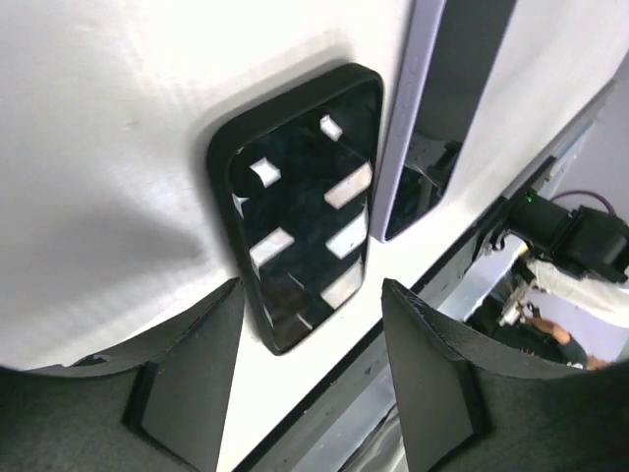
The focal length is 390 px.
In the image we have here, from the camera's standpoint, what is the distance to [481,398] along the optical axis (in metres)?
0.06

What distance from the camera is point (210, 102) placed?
11.2 cm

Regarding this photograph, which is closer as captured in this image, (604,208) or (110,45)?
(110,45)

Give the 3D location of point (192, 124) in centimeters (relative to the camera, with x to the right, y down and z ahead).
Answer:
(-3.6, -3.4, 11.2)

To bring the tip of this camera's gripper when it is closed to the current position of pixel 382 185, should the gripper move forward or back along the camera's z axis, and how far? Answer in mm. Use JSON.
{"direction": "forward", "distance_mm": 64}

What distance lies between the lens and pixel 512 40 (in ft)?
0.79

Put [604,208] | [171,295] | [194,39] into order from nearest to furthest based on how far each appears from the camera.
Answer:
[194,39], [171,295], [604,208]

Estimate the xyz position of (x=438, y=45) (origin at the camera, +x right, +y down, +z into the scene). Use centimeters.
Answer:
(5.2, -8.4, 16.4)

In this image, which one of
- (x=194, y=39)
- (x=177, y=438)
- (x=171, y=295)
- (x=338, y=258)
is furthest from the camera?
(x=338, y=258)

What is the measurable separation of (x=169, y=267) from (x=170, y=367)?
0.228 ft

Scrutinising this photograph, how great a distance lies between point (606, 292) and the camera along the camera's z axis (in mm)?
1914

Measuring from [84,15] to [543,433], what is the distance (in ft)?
0.36

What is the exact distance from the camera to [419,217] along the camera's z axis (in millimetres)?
264

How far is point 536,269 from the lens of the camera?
2102 millimetres

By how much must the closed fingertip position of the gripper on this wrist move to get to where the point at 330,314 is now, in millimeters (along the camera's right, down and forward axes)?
(10, 29, 97)

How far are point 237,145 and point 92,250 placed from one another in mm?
52

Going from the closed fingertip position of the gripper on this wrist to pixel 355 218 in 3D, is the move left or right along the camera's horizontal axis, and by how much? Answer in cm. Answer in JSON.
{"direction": "right", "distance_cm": 2.1}

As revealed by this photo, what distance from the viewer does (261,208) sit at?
0.14 m

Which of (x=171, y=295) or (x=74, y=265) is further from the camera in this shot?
(x=171, y=295)

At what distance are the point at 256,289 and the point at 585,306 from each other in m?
2.37

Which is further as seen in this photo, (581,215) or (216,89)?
(581,215)

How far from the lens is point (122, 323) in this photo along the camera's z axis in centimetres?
13.6

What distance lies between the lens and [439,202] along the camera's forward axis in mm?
297

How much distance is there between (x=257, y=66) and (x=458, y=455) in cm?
11.3

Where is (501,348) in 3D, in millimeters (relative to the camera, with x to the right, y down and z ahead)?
(40, 23, 82)

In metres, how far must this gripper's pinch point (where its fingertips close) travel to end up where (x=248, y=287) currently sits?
0.04

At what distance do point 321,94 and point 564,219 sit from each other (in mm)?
493
